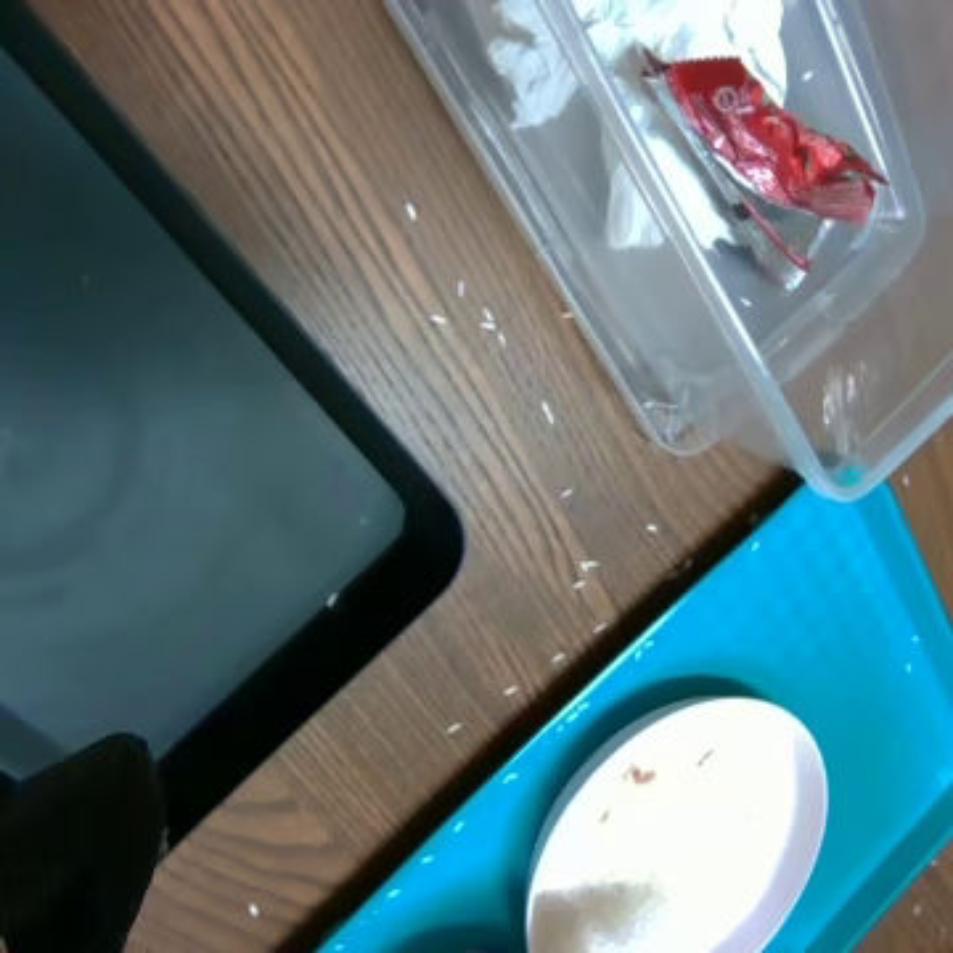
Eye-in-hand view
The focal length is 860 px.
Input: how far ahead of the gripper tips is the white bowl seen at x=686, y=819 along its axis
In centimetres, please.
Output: About 25.9 cm
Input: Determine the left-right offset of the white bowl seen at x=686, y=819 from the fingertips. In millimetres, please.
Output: 59 mm to the right
